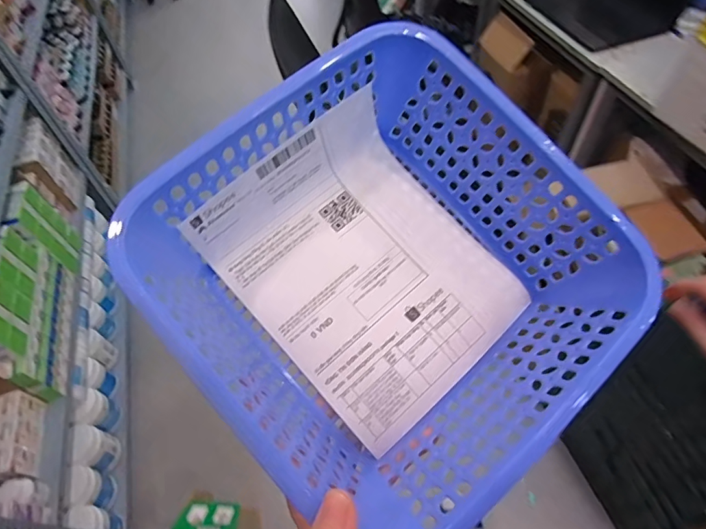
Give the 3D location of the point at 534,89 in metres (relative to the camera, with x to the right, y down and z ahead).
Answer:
(0.602, -0.582, 1.459)

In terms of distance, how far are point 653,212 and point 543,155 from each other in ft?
3.406

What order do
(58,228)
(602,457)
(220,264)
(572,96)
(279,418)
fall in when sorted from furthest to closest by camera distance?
(572,96) > (58,228) > (602,457) > (220,264) > (279,418)

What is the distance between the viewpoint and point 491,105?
0.252m

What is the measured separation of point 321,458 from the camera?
0.234m

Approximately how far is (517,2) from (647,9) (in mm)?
381

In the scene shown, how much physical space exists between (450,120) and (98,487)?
131.0 cm

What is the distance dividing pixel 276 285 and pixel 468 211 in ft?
0.471

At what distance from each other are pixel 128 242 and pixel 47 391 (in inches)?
42.56

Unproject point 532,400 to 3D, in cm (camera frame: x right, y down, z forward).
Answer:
(9.4, 7.1, 23.1)

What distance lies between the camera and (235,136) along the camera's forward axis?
0.237 metres

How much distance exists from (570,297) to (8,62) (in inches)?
64.46

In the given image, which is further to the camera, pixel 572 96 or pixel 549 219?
pixel 572 96

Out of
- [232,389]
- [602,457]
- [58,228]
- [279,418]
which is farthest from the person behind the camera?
[58,228]

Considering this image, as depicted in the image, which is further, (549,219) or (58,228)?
(58,228)

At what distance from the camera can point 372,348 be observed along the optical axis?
0.917ft

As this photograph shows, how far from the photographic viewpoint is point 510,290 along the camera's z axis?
296 millimetres

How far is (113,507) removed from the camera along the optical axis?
115.5 cm

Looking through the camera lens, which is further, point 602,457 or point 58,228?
point 58,228

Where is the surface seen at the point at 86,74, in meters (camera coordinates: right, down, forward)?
(-1.123, -0.801, 1.866)

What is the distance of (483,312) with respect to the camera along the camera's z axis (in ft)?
0.951

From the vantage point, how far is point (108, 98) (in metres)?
2.176

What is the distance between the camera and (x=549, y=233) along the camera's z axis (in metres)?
0.274
